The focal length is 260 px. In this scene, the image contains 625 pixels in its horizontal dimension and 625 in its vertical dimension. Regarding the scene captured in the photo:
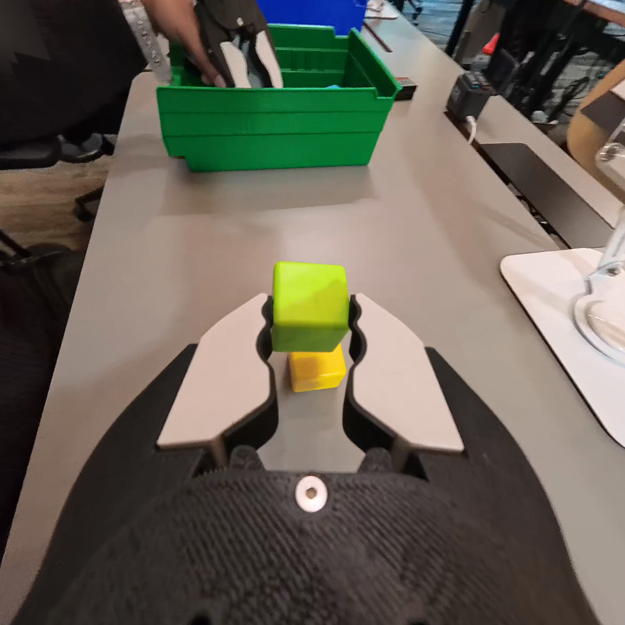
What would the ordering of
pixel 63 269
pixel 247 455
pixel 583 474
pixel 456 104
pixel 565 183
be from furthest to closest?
pixel 456 104, pixel 565 183, pixel 63 269, pixel 583 474, pixel 247 455

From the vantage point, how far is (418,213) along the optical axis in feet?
1.201

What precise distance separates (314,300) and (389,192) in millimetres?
318

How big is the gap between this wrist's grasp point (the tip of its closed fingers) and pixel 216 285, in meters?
0.169

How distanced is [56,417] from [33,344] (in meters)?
0.096

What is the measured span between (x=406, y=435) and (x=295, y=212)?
0.327 meters

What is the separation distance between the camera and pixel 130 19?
11.81 inches

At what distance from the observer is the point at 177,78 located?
370 millimetres

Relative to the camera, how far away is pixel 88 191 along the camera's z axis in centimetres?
132.3

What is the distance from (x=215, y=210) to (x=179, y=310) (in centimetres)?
14.9

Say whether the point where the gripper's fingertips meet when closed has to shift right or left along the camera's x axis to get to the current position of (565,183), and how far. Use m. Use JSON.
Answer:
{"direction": "right", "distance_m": 0.418}

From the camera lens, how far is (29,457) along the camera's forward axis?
21.1 cm

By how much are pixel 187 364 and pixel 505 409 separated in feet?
0.901

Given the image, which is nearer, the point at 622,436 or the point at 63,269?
the point at 622,436

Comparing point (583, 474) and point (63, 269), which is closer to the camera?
point (583, 474)

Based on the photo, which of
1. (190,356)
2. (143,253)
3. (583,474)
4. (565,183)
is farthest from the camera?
(565,183)

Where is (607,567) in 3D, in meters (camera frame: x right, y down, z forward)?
(0.211, 0.182, 0.188)

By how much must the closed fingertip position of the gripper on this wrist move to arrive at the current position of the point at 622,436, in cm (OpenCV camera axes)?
(27.4, 11.6, 8.6)

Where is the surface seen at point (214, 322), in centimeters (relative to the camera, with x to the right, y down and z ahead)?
(-9.7, 1.0, 25.7)

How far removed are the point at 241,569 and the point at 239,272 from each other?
271mm

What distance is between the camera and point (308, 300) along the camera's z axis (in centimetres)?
13.7

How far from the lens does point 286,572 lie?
0.135 ft

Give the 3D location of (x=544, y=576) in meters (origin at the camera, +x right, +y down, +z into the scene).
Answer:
(0.039, 0.044, 0.044)

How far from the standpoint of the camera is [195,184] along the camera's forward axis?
356 millimetres

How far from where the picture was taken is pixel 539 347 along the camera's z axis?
0.274 m

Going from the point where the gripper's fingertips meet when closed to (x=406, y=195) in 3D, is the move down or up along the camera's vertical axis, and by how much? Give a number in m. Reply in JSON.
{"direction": "up", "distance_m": 0.163}

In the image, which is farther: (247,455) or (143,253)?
(143,253)
